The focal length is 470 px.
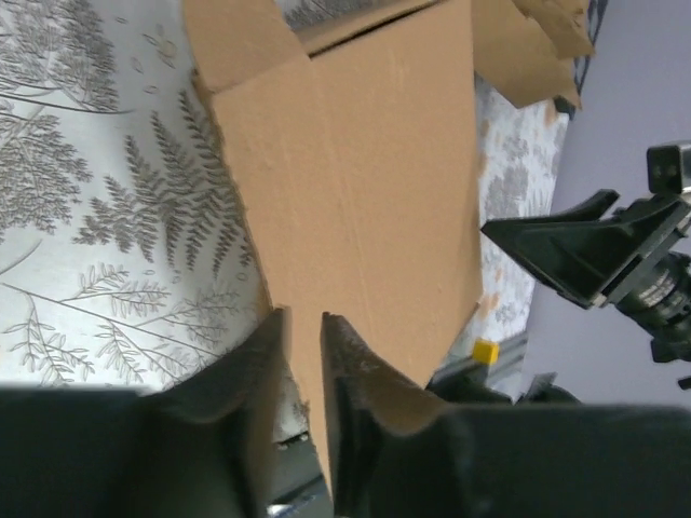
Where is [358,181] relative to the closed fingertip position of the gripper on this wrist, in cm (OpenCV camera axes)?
(2.0, -6.0, 9.2)

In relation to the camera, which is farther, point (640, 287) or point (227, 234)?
point (640, 287)

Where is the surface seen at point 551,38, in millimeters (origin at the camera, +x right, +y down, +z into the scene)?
(181, -195, 425)

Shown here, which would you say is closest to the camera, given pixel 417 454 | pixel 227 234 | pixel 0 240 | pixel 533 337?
pixel 417 454

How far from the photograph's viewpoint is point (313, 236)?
0.700 ft

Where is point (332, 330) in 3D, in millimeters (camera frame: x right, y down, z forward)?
(-4, 19, 120)

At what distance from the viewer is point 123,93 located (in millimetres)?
199

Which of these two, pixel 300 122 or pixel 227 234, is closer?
pixel 300 122

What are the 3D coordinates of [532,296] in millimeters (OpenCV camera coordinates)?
(327, 66, 841)

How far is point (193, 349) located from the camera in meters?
0.259

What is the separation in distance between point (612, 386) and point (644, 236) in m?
0.530

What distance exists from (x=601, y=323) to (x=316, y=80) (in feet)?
2.477

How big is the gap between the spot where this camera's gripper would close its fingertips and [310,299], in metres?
0.072

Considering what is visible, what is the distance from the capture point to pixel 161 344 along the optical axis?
9.48 inches

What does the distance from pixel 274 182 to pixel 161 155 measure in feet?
0.241

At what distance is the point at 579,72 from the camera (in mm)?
706

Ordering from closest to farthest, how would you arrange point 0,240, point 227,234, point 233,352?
1. point 233,352
2. point 0,240
3. point 227,234

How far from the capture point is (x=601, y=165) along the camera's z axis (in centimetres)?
78.3

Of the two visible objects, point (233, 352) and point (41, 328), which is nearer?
point (233, 352)

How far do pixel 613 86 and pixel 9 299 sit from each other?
0.871 metres

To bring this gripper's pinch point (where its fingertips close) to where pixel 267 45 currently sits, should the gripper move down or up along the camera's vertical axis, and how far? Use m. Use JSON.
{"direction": "up", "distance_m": 0.101}

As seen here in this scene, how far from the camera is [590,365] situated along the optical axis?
80.2cm

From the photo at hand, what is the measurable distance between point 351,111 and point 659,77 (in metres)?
0.731

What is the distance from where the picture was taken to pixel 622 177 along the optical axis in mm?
767

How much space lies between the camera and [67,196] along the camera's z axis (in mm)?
188

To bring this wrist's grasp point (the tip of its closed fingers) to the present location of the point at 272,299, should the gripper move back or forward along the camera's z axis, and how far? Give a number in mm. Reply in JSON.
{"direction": "forward", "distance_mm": 48}

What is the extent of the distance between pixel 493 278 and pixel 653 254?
0.297 m
